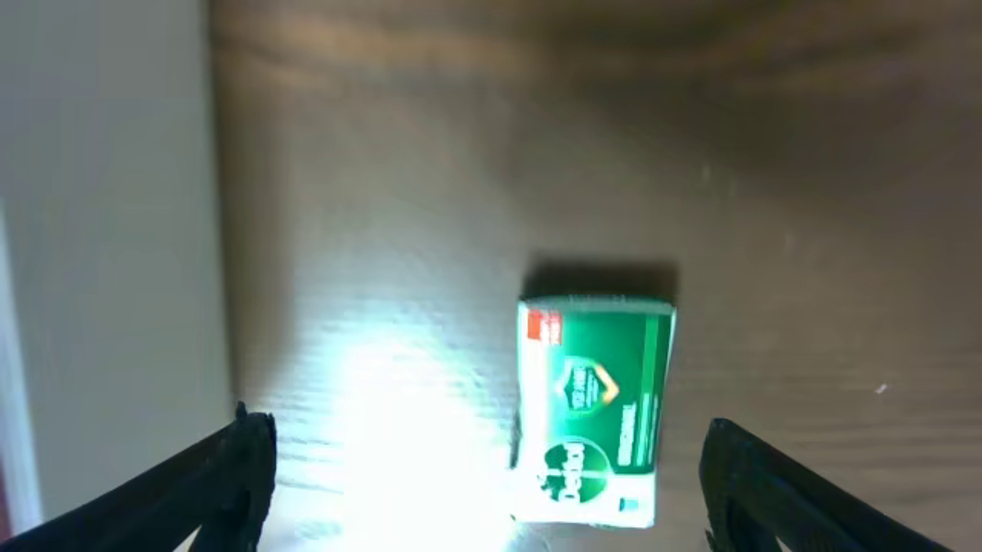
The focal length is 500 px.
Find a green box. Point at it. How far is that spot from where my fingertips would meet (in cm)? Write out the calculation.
Where the fingertips would meet: pixel (485, 456), depth ≈ 9.5 cm
Green box: pixel (594, 339), depth ≈ 17.5 cm
Ahead = object depth - fingertip depth = 17.5 - 9.5 = 8.0 cm
Right of the fingertips ≈ 3.8 cm
Down from the fingertips ≈ -1.2 cm
Distance = √(ahead² + right² + down²) = √(8.0² + 3.8² + (-1.2)²) = 8.9 cm
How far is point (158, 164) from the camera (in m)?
0.20
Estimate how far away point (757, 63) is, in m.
0.18
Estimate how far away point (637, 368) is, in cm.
17.4
